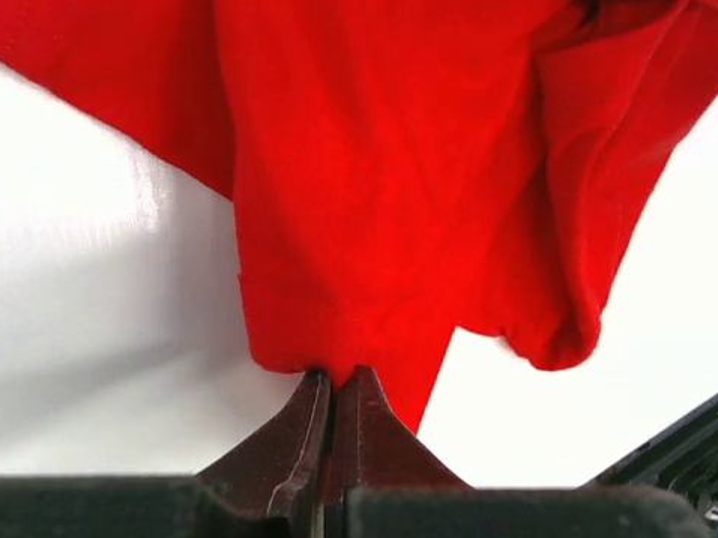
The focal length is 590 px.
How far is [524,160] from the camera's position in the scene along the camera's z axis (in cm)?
20.0

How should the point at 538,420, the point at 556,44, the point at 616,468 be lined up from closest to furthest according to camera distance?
the point at 556,44
the point at 538,420
the point at 616,468

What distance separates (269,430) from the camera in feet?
0.318

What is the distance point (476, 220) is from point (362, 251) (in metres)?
0.051

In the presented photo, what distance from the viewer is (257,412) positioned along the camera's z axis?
7.09 inches

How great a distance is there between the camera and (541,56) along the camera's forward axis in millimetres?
183

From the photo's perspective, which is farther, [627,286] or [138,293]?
[627,286]

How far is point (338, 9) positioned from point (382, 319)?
87 mm

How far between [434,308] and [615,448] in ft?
0.672

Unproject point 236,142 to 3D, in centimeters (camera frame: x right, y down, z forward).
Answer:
(-3.1, -3.1, 14.6)

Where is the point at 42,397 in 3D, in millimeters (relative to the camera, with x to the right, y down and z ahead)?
(-78, 31, 142)

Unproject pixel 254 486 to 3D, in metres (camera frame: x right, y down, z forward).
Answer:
(-0.014, 0.028, 0.074)

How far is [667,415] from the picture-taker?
365mm

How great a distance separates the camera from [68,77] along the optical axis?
12.4 centimetres

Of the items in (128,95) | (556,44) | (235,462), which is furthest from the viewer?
(556,44)

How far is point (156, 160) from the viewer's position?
14.1 centimetres

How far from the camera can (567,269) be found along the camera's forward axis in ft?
0.720

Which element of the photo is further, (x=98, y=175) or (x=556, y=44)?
(x=556, y=44)

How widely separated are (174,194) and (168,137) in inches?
0.54

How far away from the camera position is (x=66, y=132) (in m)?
0.129

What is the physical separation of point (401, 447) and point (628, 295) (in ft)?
0.769

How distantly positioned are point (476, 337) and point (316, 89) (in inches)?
4.76
